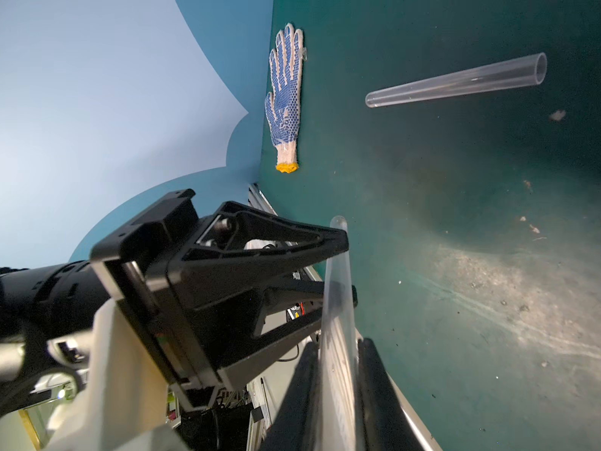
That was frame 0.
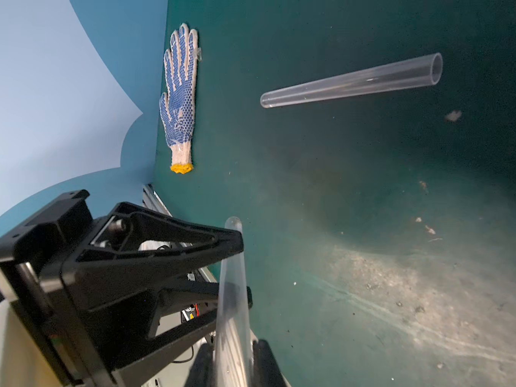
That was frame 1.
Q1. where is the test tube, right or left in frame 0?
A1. right

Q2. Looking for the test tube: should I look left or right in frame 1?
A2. right

